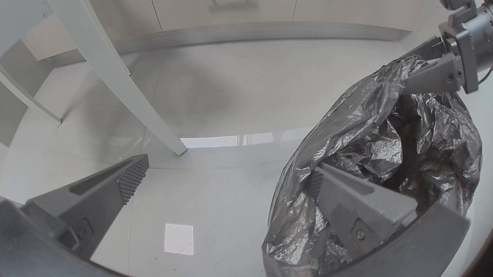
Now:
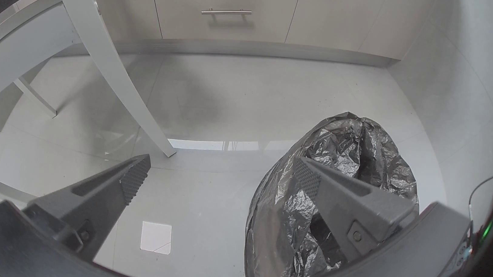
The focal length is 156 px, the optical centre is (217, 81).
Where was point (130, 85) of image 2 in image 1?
[119, 70]
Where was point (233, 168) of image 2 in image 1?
[252, 161]
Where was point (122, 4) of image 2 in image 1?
[116, 0]
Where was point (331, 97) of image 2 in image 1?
[348, 75]
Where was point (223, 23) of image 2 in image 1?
[224, 7]
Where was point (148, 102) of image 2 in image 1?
[153, 99]
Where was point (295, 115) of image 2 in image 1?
[313, 96]
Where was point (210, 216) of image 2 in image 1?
[230, 218]
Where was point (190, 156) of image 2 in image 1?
[203, 153]
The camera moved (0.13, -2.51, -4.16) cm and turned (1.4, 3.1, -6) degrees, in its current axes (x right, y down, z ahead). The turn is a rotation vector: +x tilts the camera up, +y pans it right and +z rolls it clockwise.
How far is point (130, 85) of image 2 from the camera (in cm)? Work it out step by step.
In image 1: (119, 70)
Lens distortion: too large to triangulate
Depth by eye ~ 18.4 cm
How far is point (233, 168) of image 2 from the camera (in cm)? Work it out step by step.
In image 1: (252, 161)
Lens distortion: too large to triangulate
Depth by eye ~ 36.2 cm
